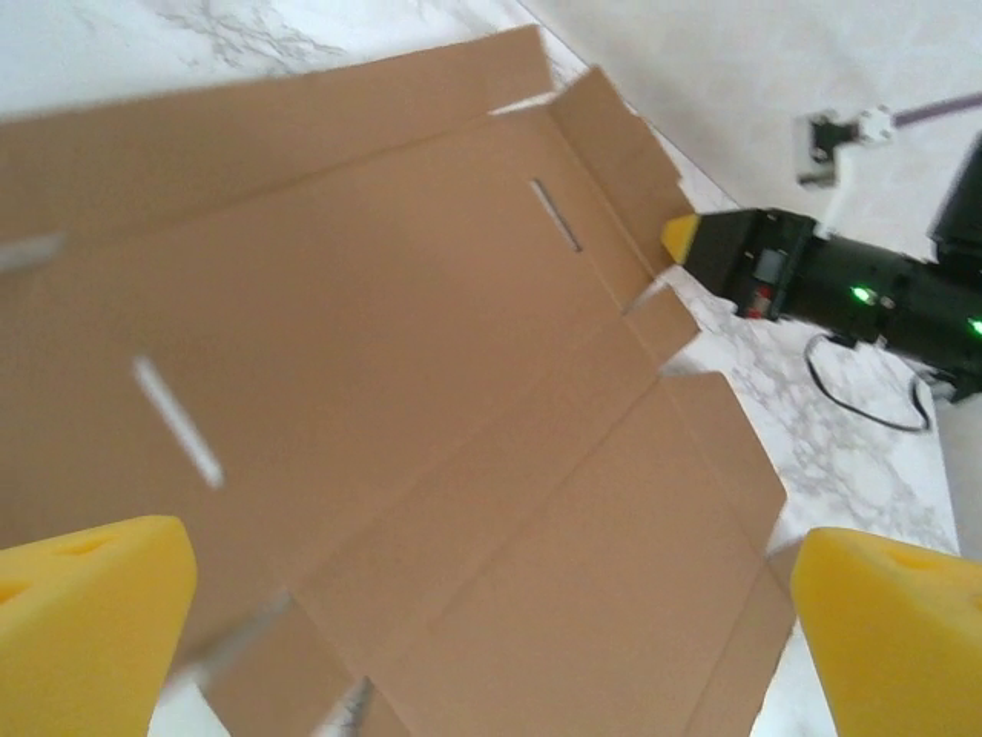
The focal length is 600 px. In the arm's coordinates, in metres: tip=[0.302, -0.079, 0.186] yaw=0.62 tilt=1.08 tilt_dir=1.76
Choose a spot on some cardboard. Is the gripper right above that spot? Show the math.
Cardboard: pixel (431, 399)
Going straight down, the gripper lands at: (217, 588)
Gap right in the image ≈ 0.086 m
Gap up in the image ≈ 0.093 m
Image right, in the arm's axes = (cos(yaw), sin(yaw)) = (cos(0.62), sin(0.62)) = (0.814, 0.581)
Image up, in the arm's axes = (-sin(yaw), cos(yaw)) = (-0.581, 0.814)
Move = gap right · image right + gap up · image up = 0.086 · (0.814, 0.581) + 0.093 · (-0.581, 0.814) = (0.016, 0.126) m
Goal = tip + move = (0.302, -0.079) + (0.016, 0.126) = (0.318, 0.047) m
Distance to move = √(0.016² + 0.126²) = 0.127 m
Lined up (within 0.02 m)? 0.127 ≥ 0.02, so no
